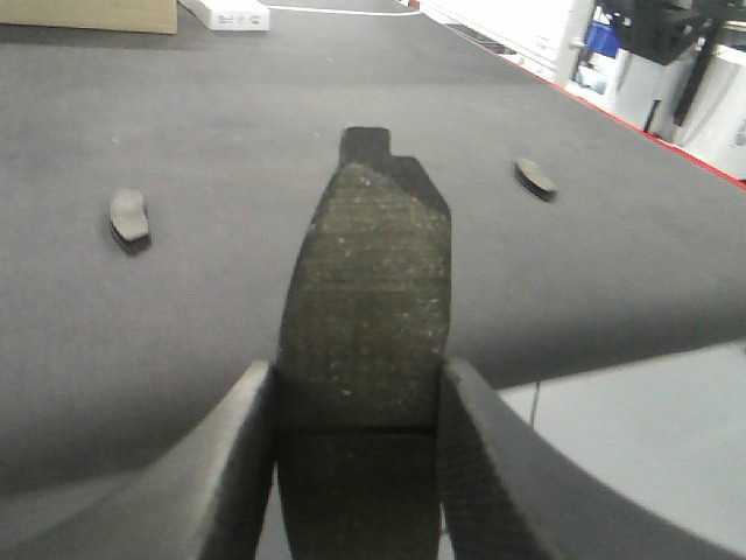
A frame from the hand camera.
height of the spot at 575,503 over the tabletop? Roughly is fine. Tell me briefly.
It's 0.28m up.

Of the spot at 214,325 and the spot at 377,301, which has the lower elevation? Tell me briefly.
The spot at 214,325 is lower.

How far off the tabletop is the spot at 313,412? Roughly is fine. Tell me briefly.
Its height is 0.25m.

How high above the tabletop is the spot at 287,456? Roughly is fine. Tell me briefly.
Its height is 0.24m.

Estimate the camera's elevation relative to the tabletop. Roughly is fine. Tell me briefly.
It's 0.34m up.

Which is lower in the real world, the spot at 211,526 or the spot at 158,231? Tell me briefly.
It's the spot at 158,231.

